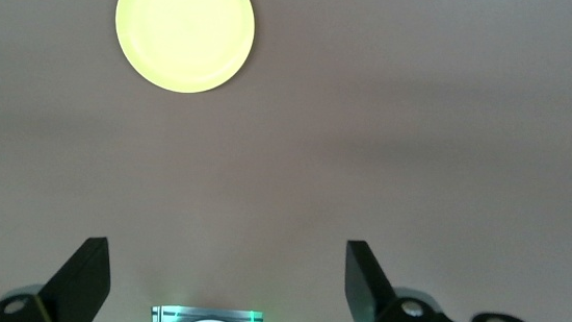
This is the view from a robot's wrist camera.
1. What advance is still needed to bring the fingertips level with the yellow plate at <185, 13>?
The approach-axis offset between the TCP and the yellow plate at <185, 13> is 40.0 cm.
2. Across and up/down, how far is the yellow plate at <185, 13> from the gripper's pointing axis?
To center the yellow plate at <185, 13> on the tool axis, the gripper moves 8.4 cm left and 13.7 cm up.
